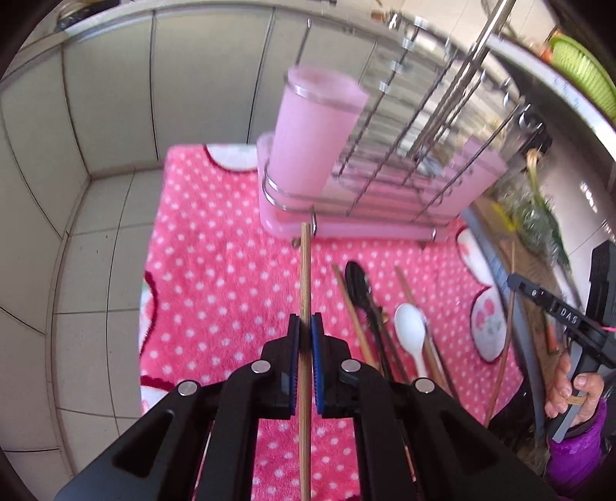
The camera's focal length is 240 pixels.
- how far away is the point at (154, 172) from the camera in this shot
A. 84.5cm B. 309.0cm C. 161.6cm
- A
- how far away is the point at (219, 129) from the camera in this shot
A. 79.4cm B. 129.2cm
- A
- how far away is the point at (266, 76) from the camera in this shot
A. 64.5cm B. 133.8cm
- A
- how far away is the point at (239, 395) from the camera in this shot
A. 6.3cm B. 2.9cm C. 13.5cm
- A
